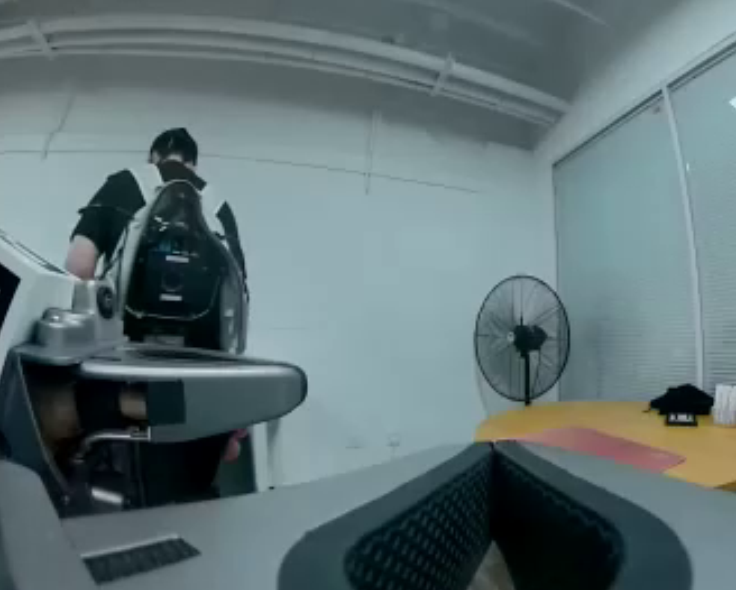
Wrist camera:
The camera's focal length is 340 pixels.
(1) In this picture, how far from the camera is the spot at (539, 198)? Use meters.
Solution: 2.17
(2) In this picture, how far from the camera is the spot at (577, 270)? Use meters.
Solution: 1.76
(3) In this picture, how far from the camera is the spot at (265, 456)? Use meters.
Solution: 1.97
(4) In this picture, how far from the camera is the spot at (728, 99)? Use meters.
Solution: 0.71
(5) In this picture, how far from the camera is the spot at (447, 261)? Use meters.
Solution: 2.15
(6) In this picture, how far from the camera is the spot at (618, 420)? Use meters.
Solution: 0.89
